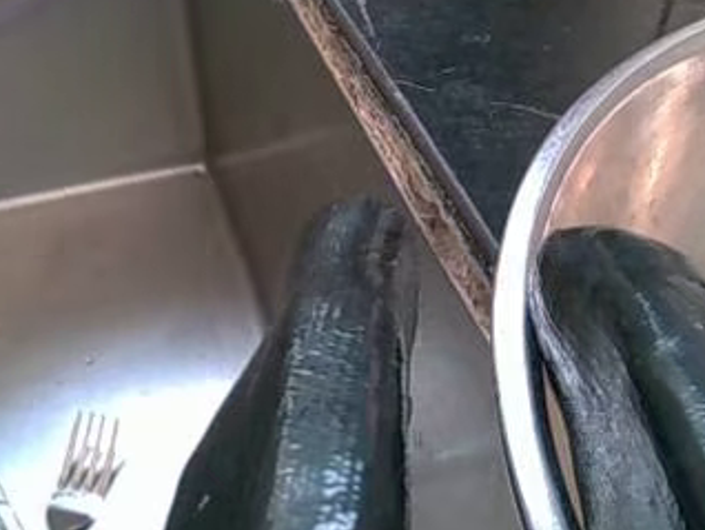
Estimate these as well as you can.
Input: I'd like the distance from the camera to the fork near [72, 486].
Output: 15.3 inches.
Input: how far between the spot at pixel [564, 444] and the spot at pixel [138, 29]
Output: 16.0 inches.
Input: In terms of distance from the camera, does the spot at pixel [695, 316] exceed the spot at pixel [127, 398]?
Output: No.
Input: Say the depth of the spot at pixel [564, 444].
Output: 3.6 inches.
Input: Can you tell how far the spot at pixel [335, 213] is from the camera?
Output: 3.8 inches.
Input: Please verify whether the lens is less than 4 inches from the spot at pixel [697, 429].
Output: Yes.
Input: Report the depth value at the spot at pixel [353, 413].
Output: 2.5 inches.
